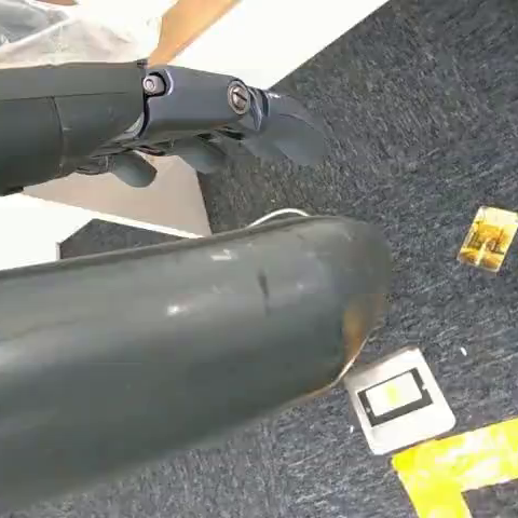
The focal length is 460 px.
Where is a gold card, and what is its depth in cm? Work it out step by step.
Position in the image: (489, 237)
Opposite edges: (477, 265), (502, 209)
Size in pixels = √((502 - 477)² + (265 - 209)²) = 61 px
Actual size ≈ 8.4 cm
Distance = focal length · actual size / size in pixels = 460 · 8.4 / 61 = 63.3 cm
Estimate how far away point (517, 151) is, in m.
0.628
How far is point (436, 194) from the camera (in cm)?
67.3
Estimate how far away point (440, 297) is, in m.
0.626
